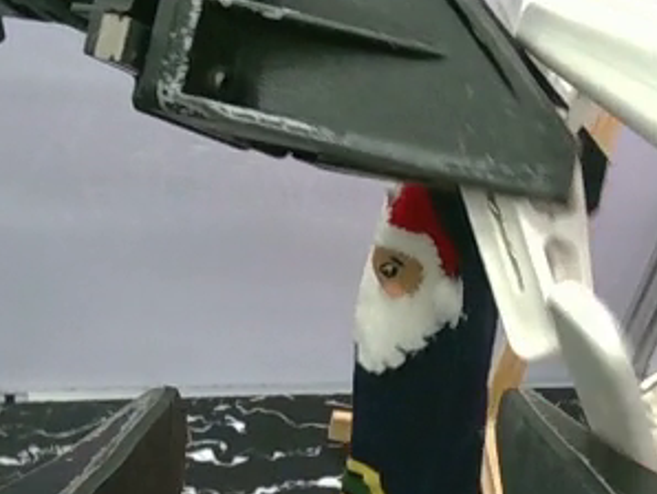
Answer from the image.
How far from the surface at (x=272, y=309) is the surface at (x=25, y=117) in millimetres? Leave out the unit. 277
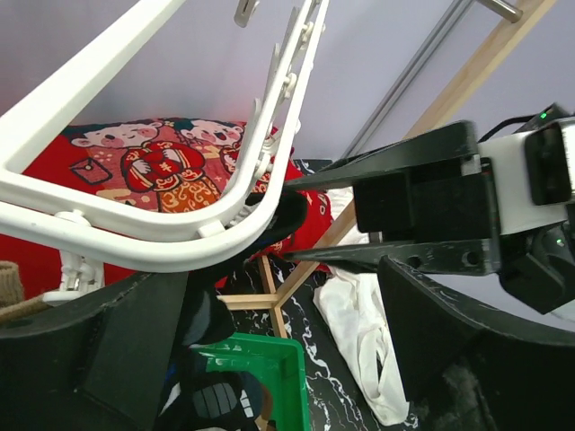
How far from the surface at (x=367, y=41) is the surface at (x=124, y=38) in millimetres? Leave out the unit. 729
